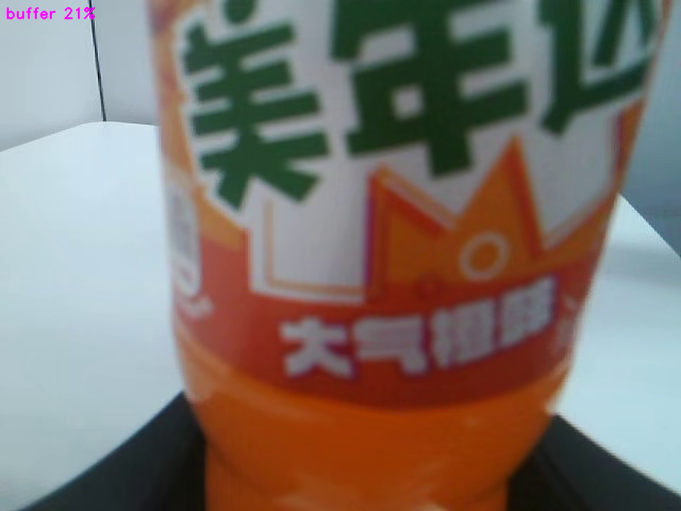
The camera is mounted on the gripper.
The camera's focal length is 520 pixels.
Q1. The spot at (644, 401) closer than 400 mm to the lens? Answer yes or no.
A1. Yes

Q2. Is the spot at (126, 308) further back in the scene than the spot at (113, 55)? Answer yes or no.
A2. No

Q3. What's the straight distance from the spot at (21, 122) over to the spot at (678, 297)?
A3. Measured in 3D, the distance from the spot at (21, 122) to the spot at (678, 297) is 592 mm.

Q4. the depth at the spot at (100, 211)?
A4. The camera is separated from the spot at (100, 211) by 383 mm.

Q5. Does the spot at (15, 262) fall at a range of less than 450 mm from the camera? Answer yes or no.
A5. Yes

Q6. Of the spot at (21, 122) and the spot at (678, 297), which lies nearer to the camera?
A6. Measured from the camera, the closer of the spot at (21, 122) and the spot at (678, 297) is the spot at (678, 297).

